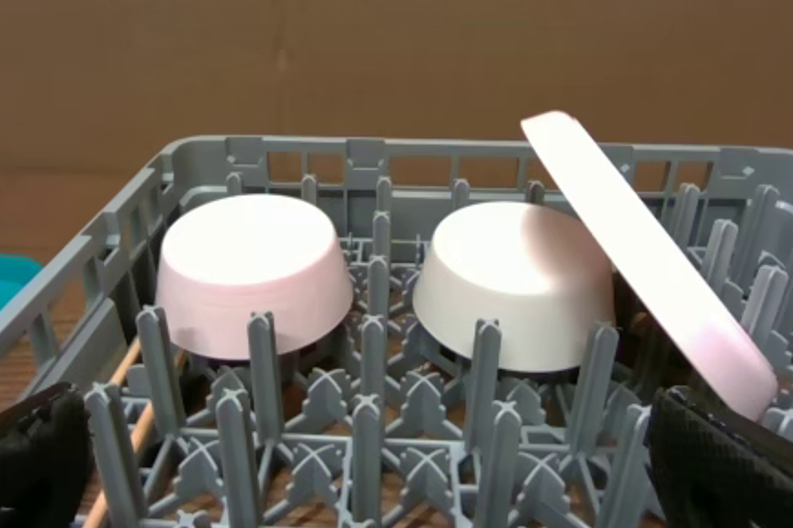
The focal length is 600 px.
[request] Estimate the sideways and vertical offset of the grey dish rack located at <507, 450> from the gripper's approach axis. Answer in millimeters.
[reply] right: 54, down: 114
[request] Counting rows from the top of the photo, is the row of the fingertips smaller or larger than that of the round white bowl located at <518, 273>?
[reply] larger
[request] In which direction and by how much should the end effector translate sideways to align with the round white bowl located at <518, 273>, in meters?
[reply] right: 0.076
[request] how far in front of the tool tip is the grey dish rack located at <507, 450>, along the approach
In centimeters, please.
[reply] 9.9
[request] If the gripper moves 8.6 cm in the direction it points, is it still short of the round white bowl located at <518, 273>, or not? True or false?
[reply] true
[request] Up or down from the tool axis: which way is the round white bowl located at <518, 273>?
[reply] down
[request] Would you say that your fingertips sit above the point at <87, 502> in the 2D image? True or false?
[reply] true
